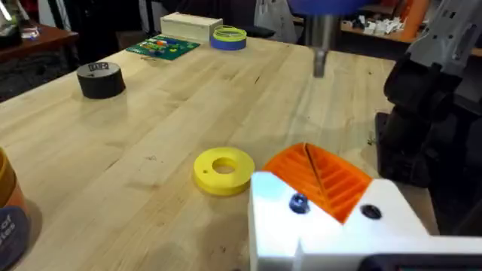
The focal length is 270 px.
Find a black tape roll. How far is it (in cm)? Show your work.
Pixel: (99, 75)
Edges: (81, 85), (121, 74)
Size in pixels = √((121 − 81)² + (85 − 74)²) = 41 px
Physical size ≈ 8.2 cm
Depth = focal length × physical size ÷ size in pixels = 270 × 8.2 ÷ 41 = 54.0 cm
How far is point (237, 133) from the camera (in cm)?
49.7
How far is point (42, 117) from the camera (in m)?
0.505
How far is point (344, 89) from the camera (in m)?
0.673
